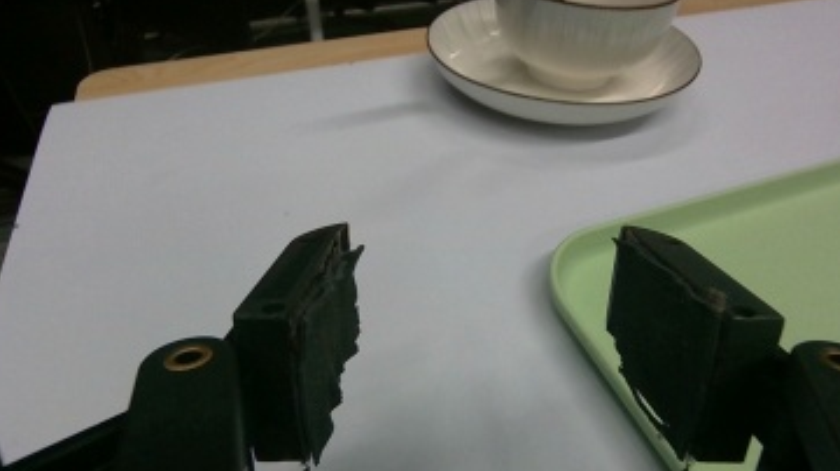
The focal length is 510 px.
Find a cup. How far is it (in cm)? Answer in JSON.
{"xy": [586, 17], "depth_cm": 27.8}
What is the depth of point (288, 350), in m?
0.072
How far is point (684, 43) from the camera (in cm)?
34.4
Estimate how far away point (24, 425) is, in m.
0.175
